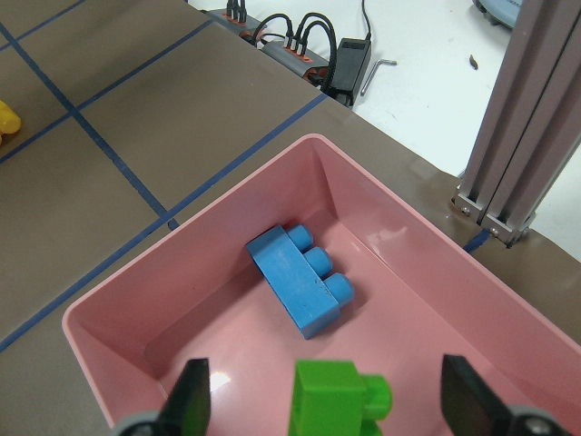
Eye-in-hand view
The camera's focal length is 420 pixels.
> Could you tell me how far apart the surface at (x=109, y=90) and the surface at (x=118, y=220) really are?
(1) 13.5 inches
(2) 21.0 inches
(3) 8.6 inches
3
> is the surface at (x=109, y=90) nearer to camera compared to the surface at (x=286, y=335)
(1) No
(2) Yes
1
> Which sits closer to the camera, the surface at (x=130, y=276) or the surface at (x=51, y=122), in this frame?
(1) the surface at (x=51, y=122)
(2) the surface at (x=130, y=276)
2
